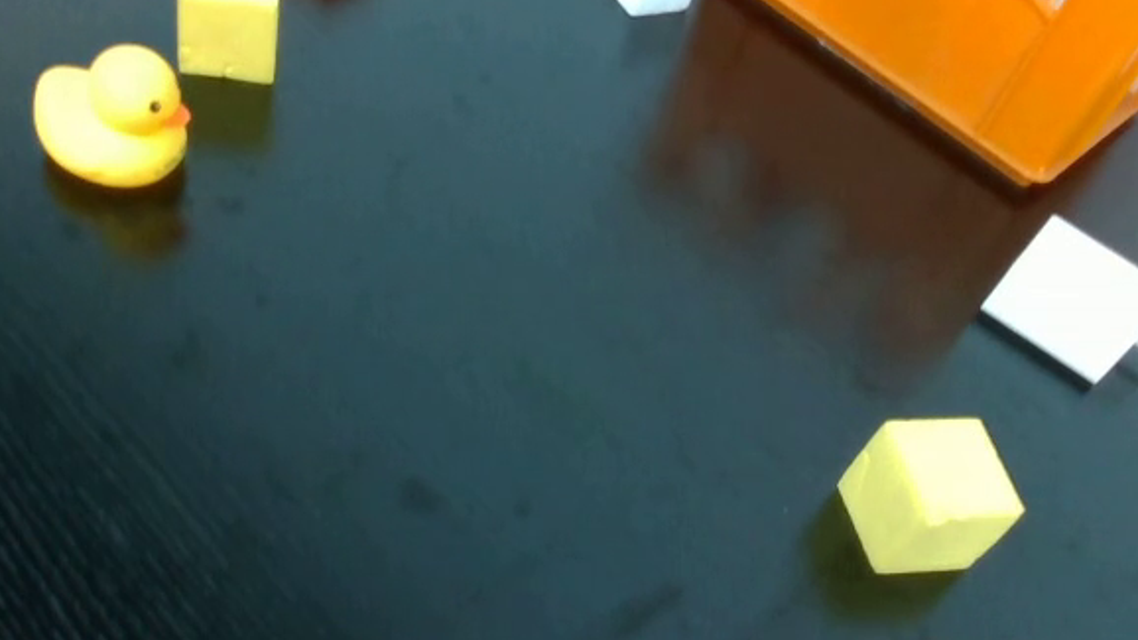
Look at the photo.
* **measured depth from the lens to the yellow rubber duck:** 39.2 cm
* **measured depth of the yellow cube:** 36.2 cm
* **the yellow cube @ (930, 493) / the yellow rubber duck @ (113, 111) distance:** 28.6 cm
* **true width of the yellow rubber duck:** 4.8 cm
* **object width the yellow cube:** 5.0 cm
